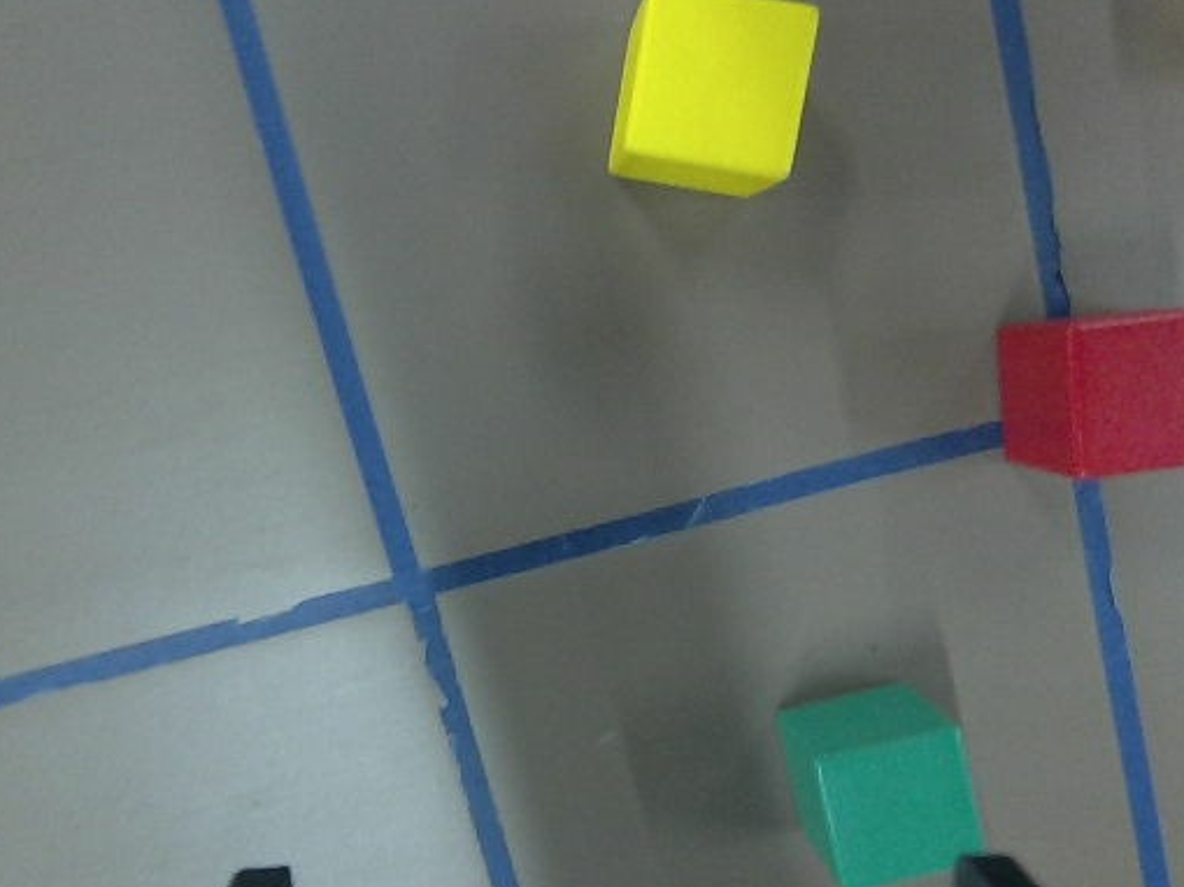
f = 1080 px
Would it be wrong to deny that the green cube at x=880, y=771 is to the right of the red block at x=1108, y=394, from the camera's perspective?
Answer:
no
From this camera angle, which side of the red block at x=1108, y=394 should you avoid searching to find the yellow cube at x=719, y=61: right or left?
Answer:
right
